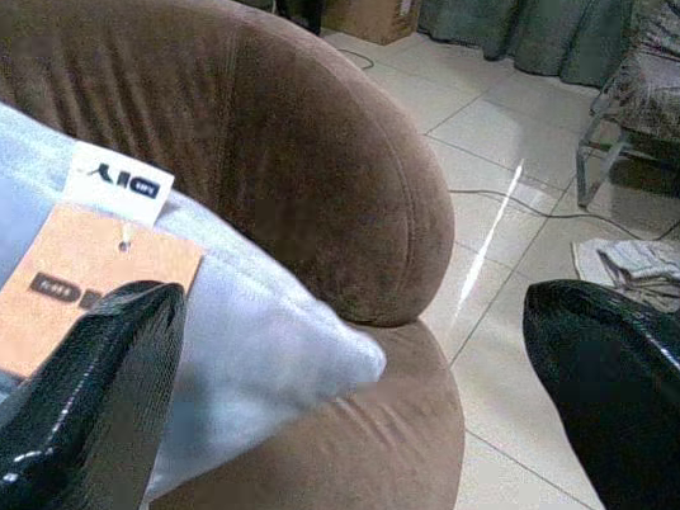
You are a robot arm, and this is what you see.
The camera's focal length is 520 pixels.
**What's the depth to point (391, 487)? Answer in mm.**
519

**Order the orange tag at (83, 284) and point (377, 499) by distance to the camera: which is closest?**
orange tag at (83, 284)

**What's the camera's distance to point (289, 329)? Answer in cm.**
21.9

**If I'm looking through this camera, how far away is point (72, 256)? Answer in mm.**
175

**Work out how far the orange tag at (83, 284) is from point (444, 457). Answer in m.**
0.502

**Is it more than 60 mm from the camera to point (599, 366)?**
Yes

